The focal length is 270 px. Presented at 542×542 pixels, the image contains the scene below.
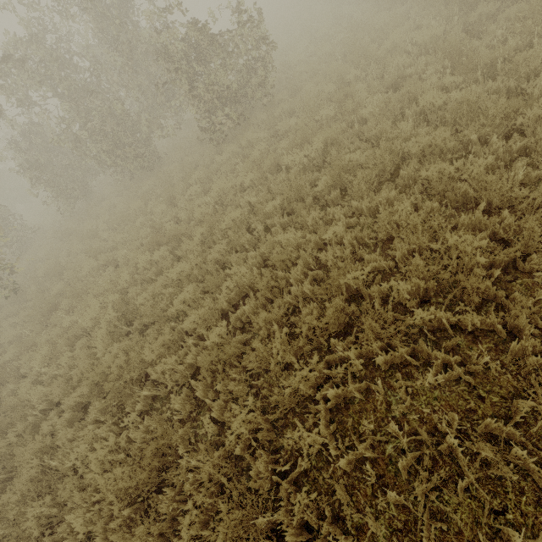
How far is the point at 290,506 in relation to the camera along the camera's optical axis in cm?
309

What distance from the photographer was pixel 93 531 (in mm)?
3744

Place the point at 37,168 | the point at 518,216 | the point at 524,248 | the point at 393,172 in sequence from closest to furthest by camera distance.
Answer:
the point at 524,248, the point at 518,216, the point at 393,172, the point at 37,168

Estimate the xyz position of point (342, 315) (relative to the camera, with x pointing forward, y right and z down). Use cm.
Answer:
(409, 108, 67)

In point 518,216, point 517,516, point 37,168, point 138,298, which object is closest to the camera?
point 517,516

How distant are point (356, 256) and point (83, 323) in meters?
6.75

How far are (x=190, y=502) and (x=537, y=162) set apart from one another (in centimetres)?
697

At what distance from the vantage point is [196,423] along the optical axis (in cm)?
435

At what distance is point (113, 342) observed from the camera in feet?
20.7

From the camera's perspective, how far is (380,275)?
4.09m

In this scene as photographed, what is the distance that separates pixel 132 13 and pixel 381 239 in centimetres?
1373

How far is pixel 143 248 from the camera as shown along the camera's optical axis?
7949 millimetres

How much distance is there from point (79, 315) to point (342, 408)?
25.6 feet

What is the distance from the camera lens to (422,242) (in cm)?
395

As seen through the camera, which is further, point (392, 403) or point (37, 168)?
point (37, 168)

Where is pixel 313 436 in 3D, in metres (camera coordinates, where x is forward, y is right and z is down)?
(2.99, 0.47, 1.83)

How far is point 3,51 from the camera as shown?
9312 mm

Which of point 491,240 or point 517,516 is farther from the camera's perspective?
point 491,240

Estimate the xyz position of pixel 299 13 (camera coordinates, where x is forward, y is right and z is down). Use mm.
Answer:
(16500, 1727, -15649)

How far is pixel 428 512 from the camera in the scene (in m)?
2.61

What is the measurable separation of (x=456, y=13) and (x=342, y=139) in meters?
5.44

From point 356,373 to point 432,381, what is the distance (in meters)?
0.82

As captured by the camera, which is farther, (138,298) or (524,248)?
(138,298)
